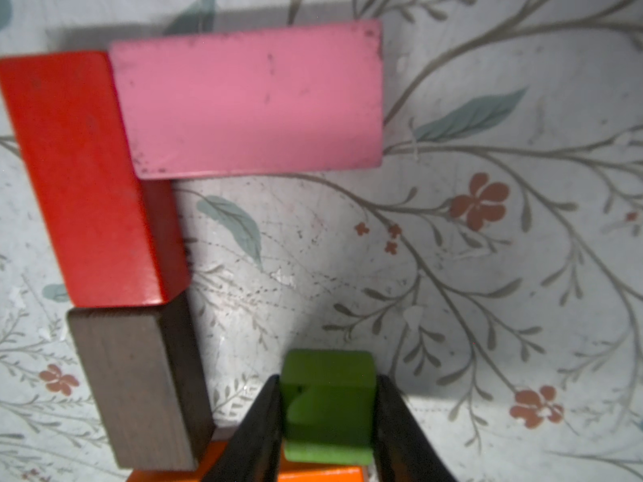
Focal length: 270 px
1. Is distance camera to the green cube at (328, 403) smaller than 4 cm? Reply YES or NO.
NO.
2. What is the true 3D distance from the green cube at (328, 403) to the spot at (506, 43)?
10.5 cm.
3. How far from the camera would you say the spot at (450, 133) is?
7.4 cm.
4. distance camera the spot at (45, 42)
7.7 cm.
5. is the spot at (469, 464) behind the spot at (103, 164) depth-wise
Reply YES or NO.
YES.
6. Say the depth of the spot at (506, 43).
6.7 cm.
